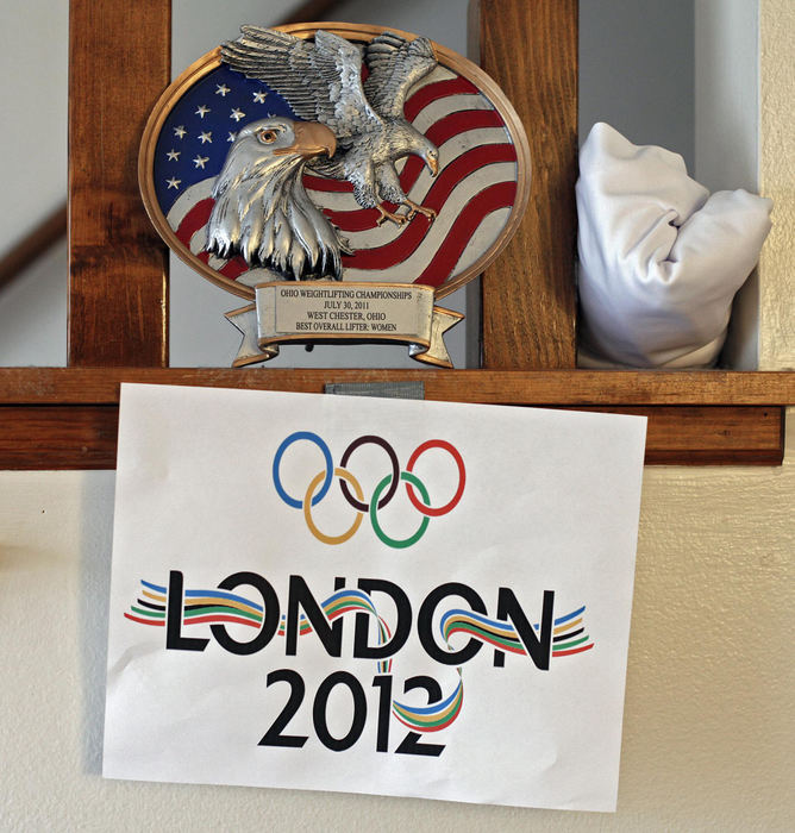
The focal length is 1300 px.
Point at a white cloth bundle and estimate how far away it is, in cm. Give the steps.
Location: (658, 255)
Edge pixels: (644, 148), (673, 367)
Span in the image = sqrt((673 - 644)^2 + (367 - 148)^2) = 221 px
Actual span ≈ 11.8 cm
Depth = focal length * actual span / span in the image = 1300 * 11.8 / 221 = 69.4 cm
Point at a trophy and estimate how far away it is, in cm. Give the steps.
Location: (336, 183)
Edge pixels: (139, 158), (525, 205)
Span in the image = sqrt((525 - 139)^2 + (205 - 158)^2) = 389 px
Actual span ≈ 20.7 cm
Depth = focal length * actual span / span in the image = 1300 * 20.7 / 389 = 69.2 cm
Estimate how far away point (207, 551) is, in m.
0.68
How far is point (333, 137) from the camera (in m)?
0.69
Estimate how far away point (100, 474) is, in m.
0.69
